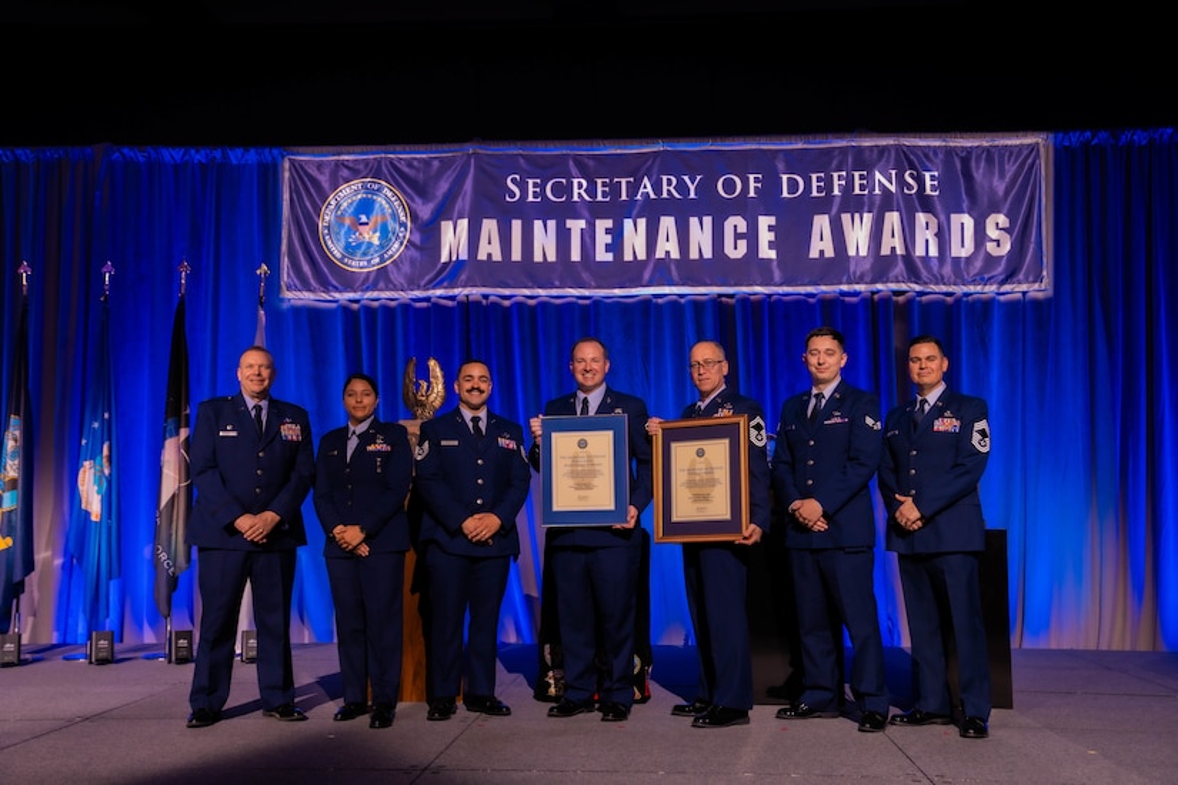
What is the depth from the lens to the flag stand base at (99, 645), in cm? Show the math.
Edges: (101, 630), (101, 664)
Actual size across the line of sight ≈ 18.7 cm
Size in pixels = 664 - 630 = 34 px
Focal length ≈ 1150 px
Distance = focal length · actual size / size in pixels = 1150 · 18.7 / 34 = 632.5 cm
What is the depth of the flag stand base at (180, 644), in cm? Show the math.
Edges: (180, 629), (180, 664)
Actual size across the line of sight ≈ 19.0 cm
Size in pixels = 664 - 629 = 35 px
Distance = focal length · actual size / size in pixels = 1150 · 19.0 / 35 = 624.3 cm
